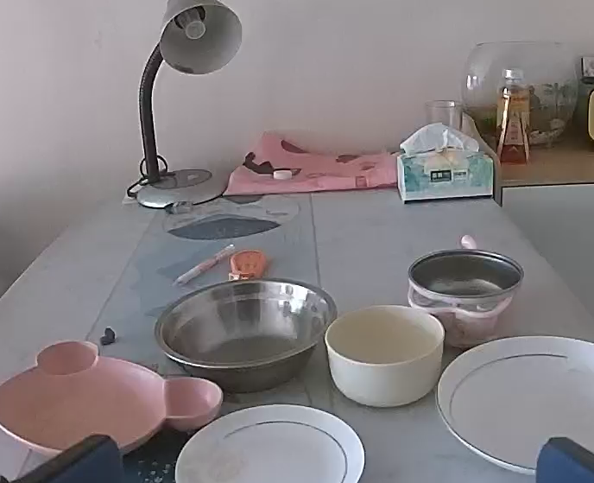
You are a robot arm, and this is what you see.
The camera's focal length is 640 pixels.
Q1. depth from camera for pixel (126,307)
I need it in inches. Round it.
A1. ~32 inches

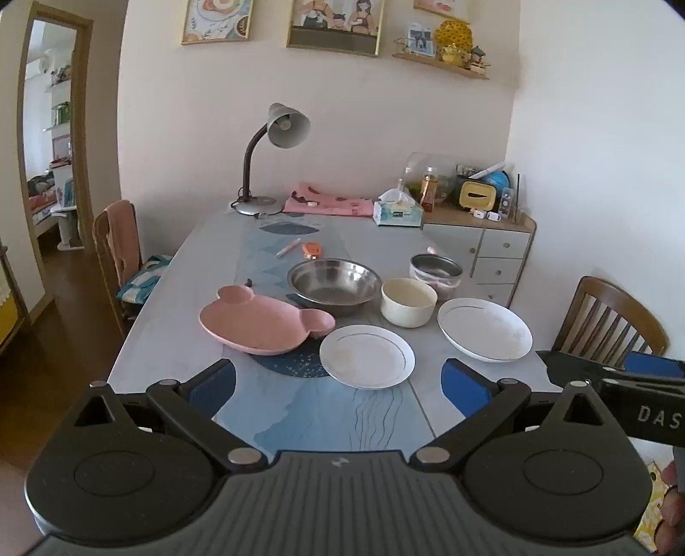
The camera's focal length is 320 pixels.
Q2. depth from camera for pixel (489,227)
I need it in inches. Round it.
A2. ~48 inches

